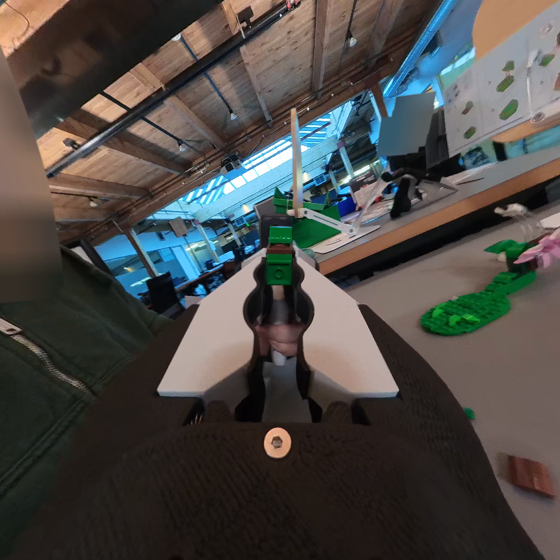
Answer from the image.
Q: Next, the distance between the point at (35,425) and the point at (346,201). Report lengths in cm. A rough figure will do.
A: Somewhere around 174 cm.
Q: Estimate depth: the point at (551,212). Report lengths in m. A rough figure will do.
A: 0.42 m or so.
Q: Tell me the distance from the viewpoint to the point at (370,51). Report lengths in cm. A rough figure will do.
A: 480 cm or so.
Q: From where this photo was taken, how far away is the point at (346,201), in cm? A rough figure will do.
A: 164 cm, roughly.
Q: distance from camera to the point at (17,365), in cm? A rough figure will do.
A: I'd say 18 cm.
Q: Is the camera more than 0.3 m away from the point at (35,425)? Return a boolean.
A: False
